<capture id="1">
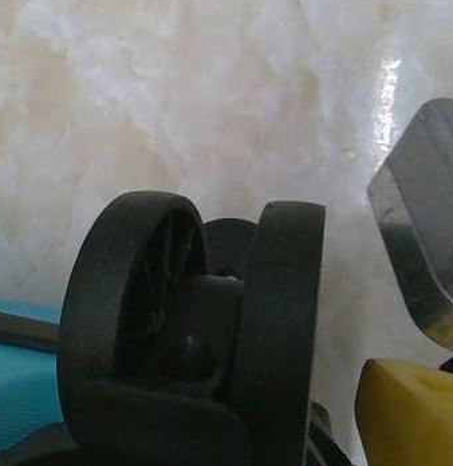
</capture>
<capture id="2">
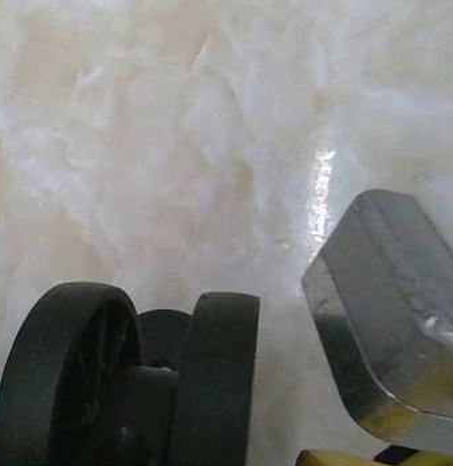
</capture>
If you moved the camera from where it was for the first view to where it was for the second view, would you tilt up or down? up
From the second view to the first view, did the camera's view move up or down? down
